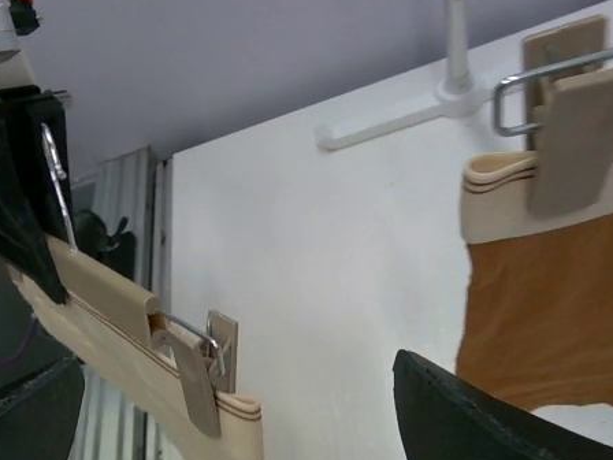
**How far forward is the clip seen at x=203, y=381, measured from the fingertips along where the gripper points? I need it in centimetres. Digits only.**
4.0

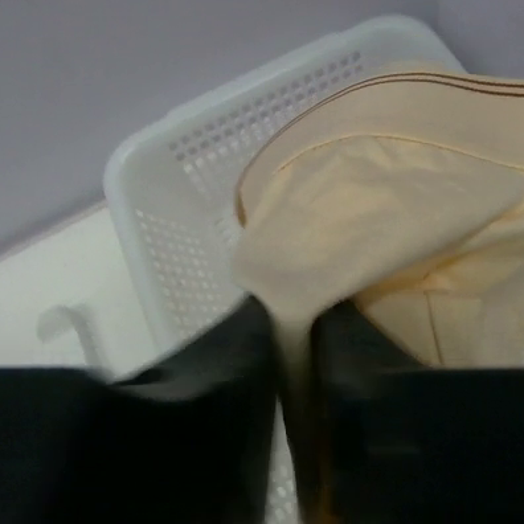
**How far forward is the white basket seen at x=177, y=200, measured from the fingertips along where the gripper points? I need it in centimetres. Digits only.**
18.2

